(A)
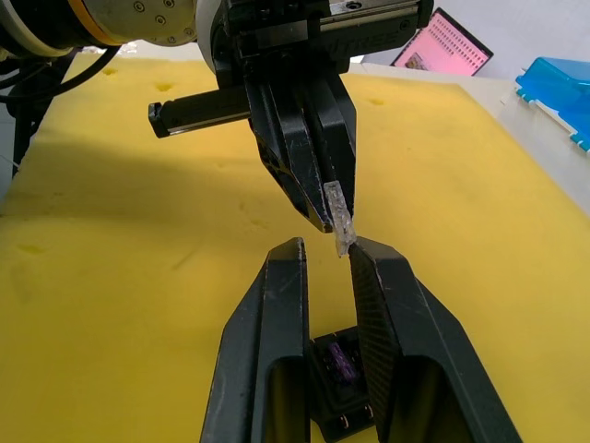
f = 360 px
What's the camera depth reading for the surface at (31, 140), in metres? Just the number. 0.283
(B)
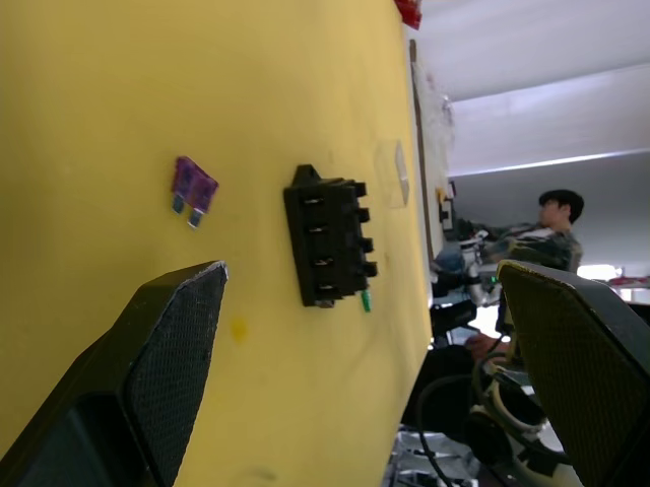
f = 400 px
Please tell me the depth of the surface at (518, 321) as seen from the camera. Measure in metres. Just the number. 0.093
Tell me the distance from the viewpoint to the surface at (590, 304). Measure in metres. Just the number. 0.070
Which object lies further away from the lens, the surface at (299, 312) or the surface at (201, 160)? surface at (299, 312)
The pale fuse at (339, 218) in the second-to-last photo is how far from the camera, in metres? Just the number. 0.106
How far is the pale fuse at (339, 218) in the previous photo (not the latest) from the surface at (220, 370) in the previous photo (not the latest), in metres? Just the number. 0.057
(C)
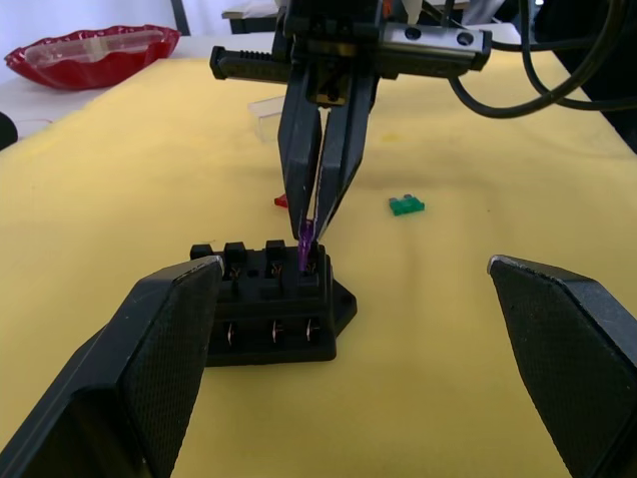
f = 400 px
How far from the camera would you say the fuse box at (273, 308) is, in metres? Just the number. 0.154
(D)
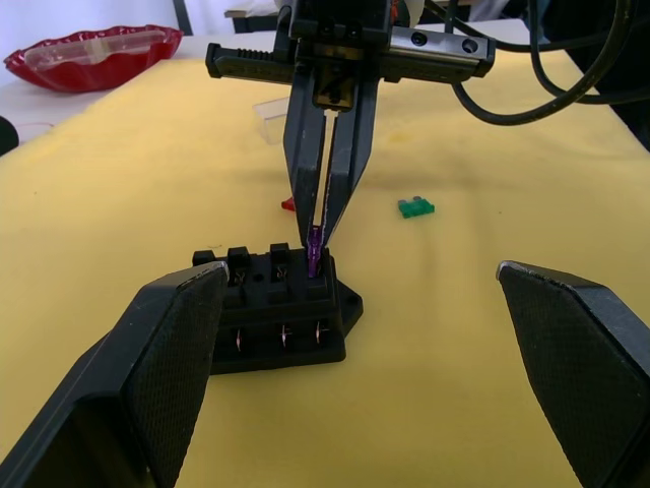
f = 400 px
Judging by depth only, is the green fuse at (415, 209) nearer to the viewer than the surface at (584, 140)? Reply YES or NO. YES
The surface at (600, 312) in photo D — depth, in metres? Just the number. 0.068
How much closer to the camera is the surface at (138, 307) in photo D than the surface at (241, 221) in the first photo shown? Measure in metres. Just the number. 0.196
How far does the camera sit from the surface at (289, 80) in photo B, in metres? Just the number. 0.232
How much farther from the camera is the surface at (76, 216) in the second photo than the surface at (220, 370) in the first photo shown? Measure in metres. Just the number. 0.038
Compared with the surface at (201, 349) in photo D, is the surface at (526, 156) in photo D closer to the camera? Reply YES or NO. NO
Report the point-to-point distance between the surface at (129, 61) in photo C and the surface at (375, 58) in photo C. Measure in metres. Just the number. 0.503
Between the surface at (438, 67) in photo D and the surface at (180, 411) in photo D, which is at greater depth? surface at (438, 67) in photo D
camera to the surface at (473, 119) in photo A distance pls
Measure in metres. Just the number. 0.499
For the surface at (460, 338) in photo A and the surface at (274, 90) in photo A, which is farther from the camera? surface at (274, 90) in photo A
